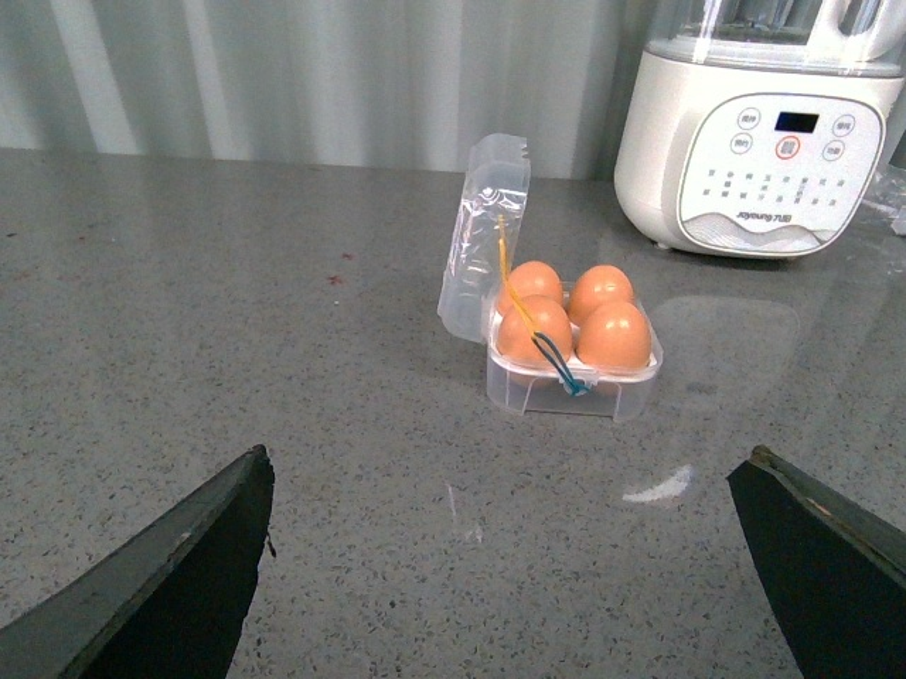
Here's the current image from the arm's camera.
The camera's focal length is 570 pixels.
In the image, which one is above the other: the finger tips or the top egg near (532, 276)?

The top egg near (532, 276).

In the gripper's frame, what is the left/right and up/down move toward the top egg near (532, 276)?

1.6 inches right, 2.5 inches down.

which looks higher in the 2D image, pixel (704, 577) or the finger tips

The finger tips.

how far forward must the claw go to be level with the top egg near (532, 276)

Roughly 9.5 inches.

